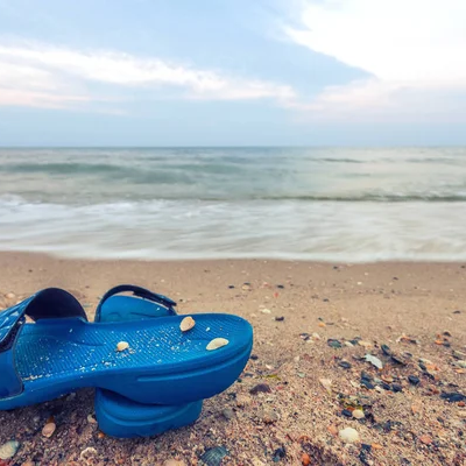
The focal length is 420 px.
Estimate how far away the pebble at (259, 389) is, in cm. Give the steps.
Edges: (249, 391), (270, 387)
True size ≈ 2.2 cm
Size in pixels = √((270 − 249)² + (391 − 387)²) = 21 px
Distance from the camera = focal length × true size ÷ size in pixels = 420 × 2.2 ÷ 21 = 44.0 cm
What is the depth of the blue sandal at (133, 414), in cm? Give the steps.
Edges: (133, 285), (133, 437)
True size ≈ 12.4 cm
Size in pixels = 437 − 285 = 152 px
Distance from the camera = focal length × true size ÷ size in pixels = 420 × 12.4 ÷ 152 = 34.3 cm
